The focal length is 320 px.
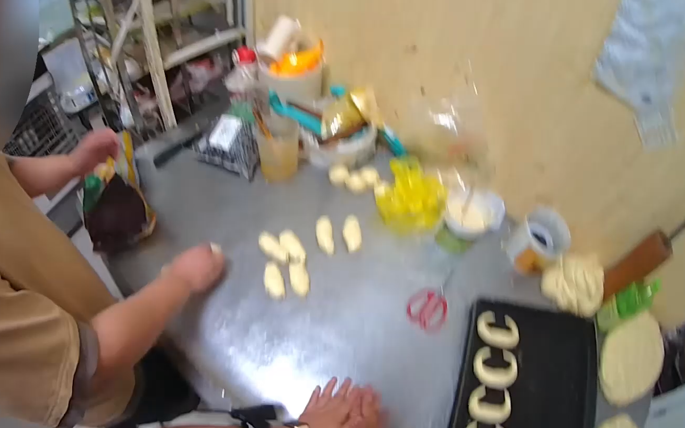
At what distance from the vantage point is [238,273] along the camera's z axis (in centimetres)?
67.1

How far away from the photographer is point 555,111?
606mm

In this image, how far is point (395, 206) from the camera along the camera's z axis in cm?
75.1

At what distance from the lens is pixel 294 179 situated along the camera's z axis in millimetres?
853

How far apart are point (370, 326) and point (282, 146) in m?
0.48

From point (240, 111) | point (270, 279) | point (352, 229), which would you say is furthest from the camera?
point (240, 111)

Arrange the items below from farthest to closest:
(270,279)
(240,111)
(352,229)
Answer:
1. (240,111)
2. (352,229)
3. (270,279)

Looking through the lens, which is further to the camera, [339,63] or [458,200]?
[339,63]

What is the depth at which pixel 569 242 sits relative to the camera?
0.71 metres

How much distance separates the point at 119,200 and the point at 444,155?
0.86m

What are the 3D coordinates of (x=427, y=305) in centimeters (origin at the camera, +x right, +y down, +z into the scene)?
(18.7, 20.6, 68.0)

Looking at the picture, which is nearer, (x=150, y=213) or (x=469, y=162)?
(x=150, y=213)

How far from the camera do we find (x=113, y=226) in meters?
0.69

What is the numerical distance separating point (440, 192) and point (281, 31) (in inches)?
24.86

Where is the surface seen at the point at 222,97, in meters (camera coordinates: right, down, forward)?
(-0.424, -0.405, 1.032)

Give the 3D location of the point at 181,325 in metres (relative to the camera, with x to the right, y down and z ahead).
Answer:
(-0.337, 0.245, 0.597)

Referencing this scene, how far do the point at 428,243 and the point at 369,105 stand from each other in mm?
398

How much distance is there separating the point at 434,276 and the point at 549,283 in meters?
0.33

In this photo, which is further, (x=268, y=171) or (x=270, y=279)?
(x=268, y=171)

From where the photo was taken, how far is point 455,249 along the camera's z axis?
768mm

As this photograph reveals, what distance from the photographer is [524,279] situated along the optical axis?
28.82 inches

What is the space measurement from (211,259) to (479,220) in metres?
0.62

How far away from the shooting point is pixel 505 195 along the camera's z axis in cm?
79.7
